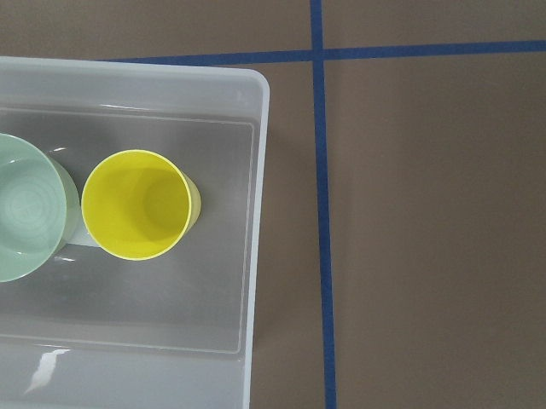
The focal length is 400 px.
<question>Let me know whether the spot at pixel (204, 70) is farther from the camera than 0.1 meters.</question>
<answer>yes</answer>
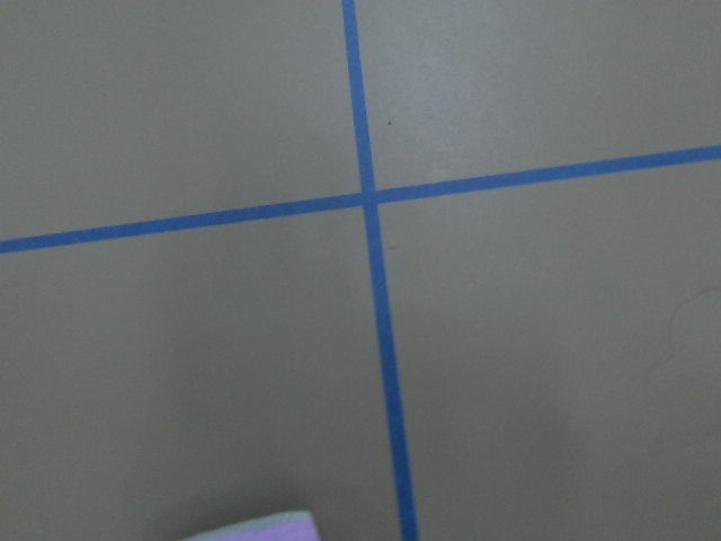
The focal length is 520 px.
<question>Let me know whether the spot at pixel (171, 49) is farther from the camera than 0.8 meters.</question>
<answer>no</answer>
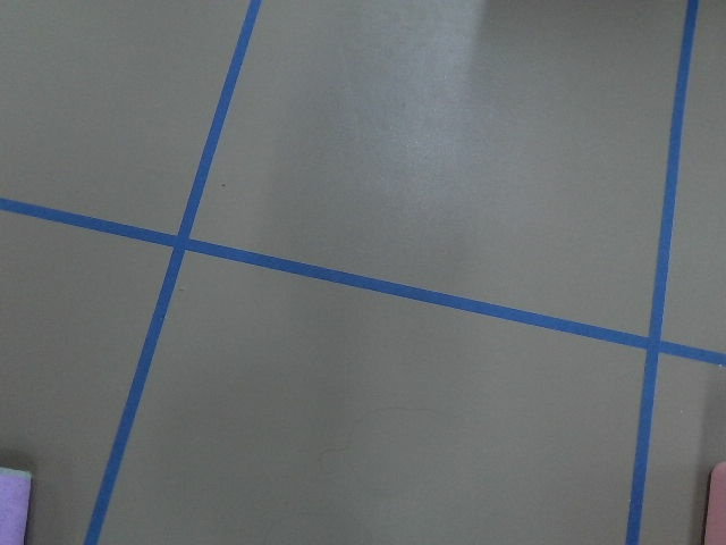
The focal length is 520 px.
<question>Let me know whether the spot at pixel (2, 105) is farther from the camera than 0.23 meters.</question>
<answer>yes</answer>
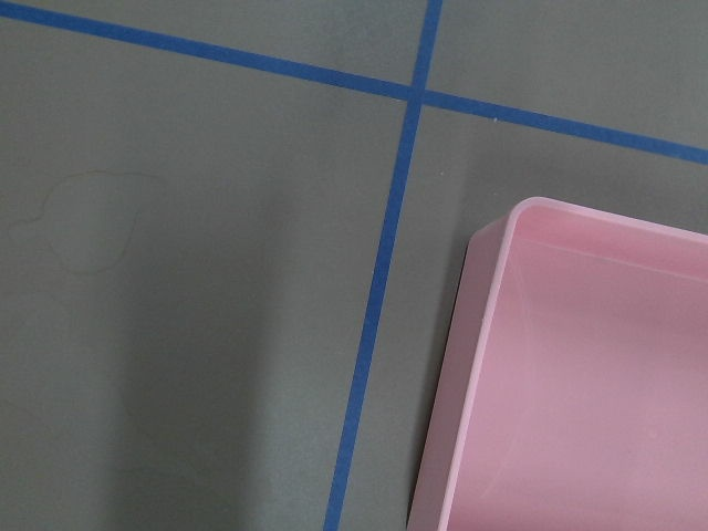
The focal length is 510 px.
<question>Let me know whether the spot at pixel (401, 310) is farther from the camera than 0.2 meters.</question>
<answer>yes</answer>
